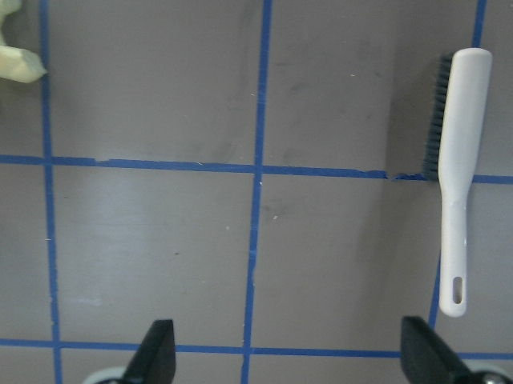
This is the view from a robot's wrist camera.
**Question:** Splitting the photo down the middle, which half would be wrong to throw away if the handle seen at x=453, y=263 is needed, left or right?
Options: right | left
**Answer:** right

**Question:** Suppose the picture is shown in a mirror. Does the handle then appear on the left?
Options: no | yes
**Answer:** yes

